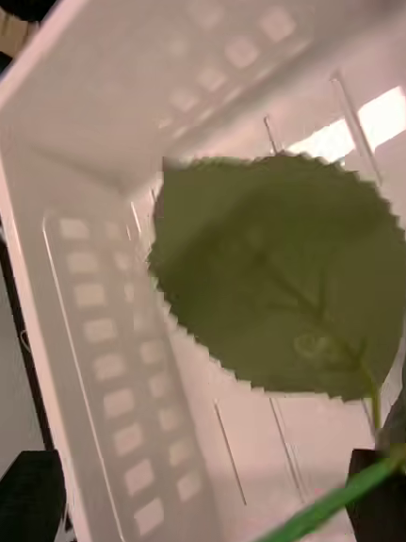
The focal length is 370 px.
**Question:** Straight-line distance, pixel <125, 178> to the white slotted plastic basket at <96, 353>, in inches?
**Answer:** approx 5.6 in

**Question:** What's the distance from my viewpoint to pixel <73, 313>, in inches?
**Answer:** The depth is 9.5 in.

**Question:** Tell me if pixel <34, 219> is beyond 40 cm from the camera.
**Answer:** nope

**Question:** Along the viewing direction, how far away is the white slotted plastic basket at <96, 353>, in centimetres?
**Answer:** 24.4 cm from the camera.

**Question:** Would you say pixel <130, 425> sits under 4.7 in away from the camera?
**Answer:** nope

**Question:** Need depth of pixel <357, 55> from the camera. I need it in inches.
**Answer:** It's 8.4 in away.

